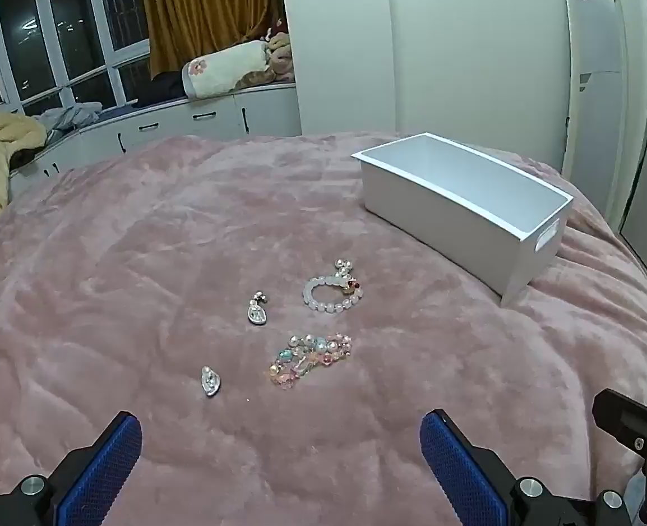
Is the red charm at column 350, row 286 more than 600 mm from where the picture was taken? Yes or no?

no

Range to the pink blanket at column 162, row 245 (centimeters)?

47.2 cm

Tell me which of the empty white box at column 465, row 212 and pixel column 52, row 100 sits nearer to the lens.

the empty white box at column 465, row 212

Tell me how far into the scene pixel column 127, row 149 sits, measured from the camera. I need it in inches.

68.6 in

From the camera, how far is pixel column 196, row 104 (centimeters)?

159.3 cm

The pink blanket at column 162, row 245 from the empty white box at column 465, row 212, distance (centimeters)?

41.5 cm

